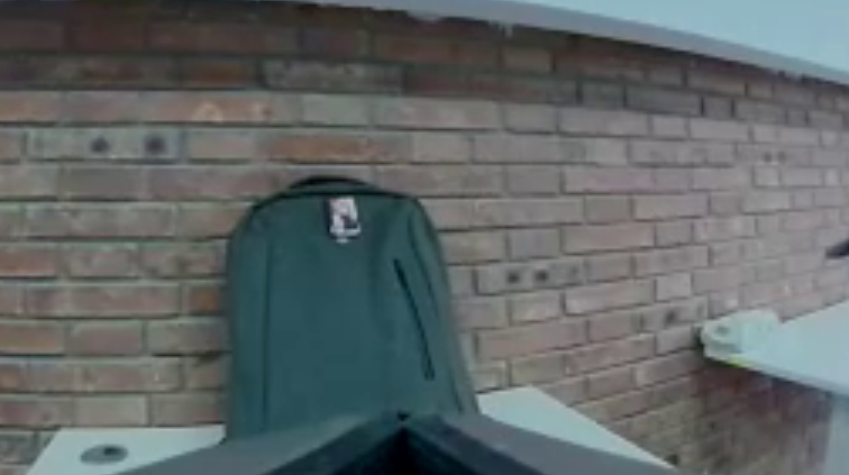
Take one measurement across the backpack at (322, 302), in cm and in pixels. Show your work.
Real size ~ 27.7 cm
Endpoints: (232, 312), (449, 290)
Size in the image = sqrt((449 - 232)**2 + (312 - 290)**2) = 218 px
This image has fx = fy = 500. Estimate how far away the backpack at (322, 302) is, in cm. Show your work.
Depth = focal length * real size / size in the image = 500 * 27.7 / 218 = 63.5 cm
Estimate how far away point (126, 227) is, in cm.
71.2
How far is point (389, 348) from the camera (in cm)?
55.8
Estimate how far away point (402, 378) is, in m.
0.540
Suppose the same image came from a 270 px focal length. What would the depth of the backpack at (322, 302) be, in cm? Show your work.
Depth = focal length * real size / size in the image = 270 * 27.7 / 218 = 34.3 cm
